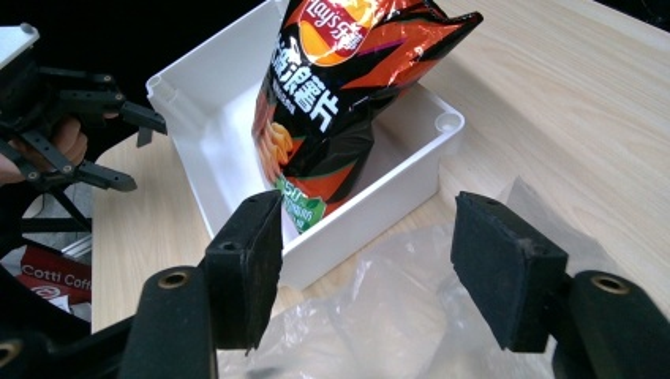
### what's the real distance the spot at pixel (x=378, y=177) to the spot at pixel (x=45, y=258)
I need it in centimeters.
120.2 centimeters.

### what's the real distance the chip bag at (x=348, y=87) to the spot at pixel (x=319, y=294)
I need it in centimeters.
16.5 centimeters.

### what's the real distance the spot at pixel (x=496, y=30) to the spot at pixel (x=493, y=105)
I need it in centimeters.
10.5 centimeters.

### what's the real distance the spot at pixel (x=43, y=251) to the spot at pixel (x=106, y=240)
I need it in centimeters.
93.1 centimeters.

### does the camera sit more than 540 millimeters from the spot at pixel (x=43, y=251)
Yes.

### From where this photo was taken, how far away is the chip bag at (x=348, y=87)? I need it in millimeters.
213 millimeters.

